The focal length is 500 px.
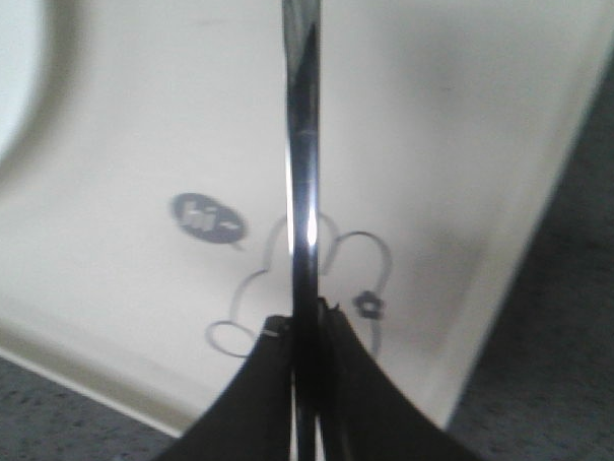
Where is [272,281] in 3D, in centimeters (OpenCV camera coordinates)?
(-1.4, 2.1, 20.4)

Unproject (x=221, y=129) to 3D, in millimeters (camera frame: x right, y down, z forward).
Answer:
(-34, -40, 198)

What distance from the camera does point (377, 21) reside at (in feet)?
0.620

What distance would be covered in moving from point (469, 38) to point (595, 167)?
68 mm

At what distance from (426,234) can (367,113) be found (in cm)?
5.3

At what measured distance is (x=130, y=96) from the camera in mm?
198

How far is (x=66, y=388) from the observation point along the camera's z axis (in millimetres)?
217

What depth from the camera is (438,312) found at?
7.89 inches

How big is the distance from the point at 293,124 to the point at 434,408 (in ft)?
0.489

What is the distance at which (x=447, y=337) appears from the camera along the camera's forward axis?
0.201m

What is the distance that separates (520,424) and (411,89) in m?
0.140

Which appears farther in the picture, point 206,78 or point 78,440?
point 78,440

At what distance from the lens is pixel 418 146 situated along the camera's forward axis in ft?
0.635

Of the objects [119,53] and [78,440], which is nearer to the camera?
[119,53]

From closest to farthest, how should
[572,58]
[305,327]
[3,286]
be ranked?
[305,327] → [572,58] → [3,286]

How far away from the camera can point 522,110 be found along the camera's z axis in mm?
189

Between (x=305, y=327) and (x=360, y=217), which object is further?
(x=360, y=217)

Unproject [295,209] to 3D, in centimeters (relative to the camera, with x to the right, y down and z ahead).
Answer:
(-0.2, -0.4, 10.0)

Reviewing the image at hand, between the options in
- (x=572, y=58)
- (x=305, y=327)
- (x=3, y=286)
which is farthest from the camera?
(x=3, y=286)

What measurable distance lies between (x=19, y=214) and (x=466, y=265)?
183 millimetres

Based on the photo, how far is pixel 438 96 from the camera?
0.627ft

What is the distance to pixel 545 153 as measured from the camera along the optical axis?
18.8cm

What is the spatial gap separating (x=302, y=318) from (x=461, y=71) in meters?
0.129
